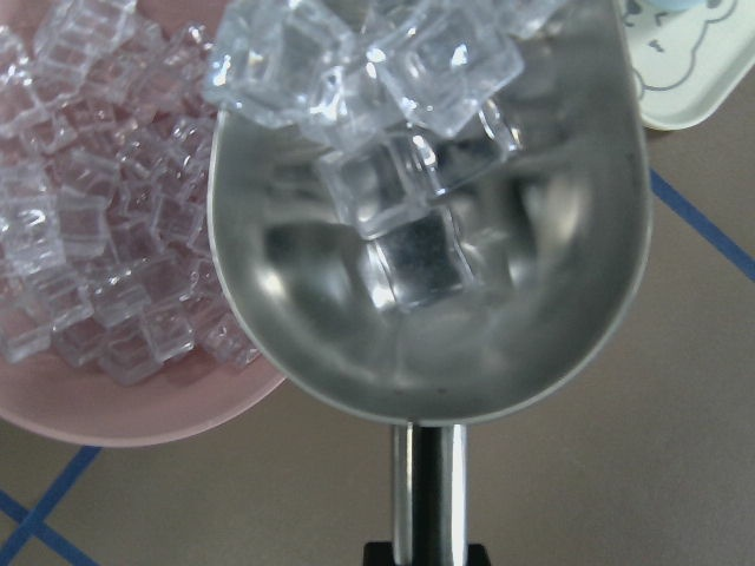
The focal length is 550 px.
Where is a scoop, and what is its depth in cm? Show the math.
Position in the image: (557, 215)
Endpoints: (272, 362), (647, 244)
Apparent span = √((647 − 272)² + (362 − 244)²) = 393 px
True span ≈ 9.1 cm
Depth = focal length × true span ÷ apparent span = 550 × 9.1 ÷ 393 = 12.7 cm
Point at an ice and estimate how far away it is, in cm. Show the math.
Position in the image: (274, 44)
Endpoints: (218, 30), (318, 75)
Apparent span = √((318 − 218)² + (75 − 30)²) = 110 px
True span ≈ 2.5 cm
Depth = focal length × true span ÷ apparent span = 550 × 2.5 ÷ 110 = 12.5 cm
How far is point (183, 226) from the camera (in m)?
0.268
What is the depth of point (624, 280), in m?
0.125
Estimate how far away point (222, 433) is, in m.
0.326
